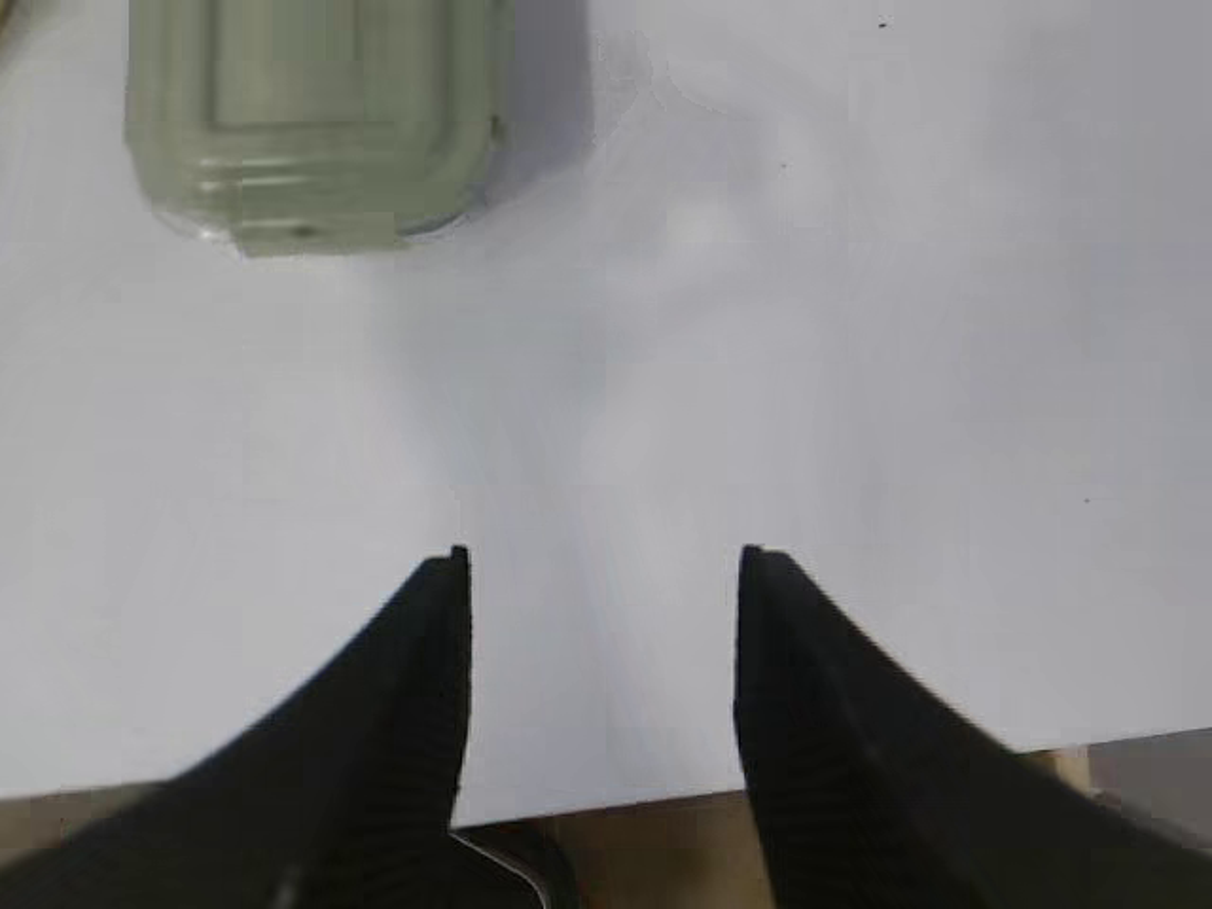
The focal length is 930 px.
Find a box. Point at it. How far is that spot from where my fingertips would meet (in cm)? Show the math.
Where the fingertips would meet: pixel (601, 614), depth ≈ 12.1 cm
Box: pixel (315, 112), depth ≈ 25.7 cm
Ahead = object depth - fingertip depth = 25.7 - 12.1 = 13.6 cm
Right of the fingertips ≈ -8.0 cm
Down from the fingertips ≈ -11.0 cm
Distance = √(ahead² + right² + down²) = √(13.6² + (-8.0)² + (-11.0)²) = 19.2 cm
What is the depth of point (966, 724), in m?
0.080
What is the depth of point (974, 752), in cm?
7.5
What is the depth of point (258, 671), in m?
0.295
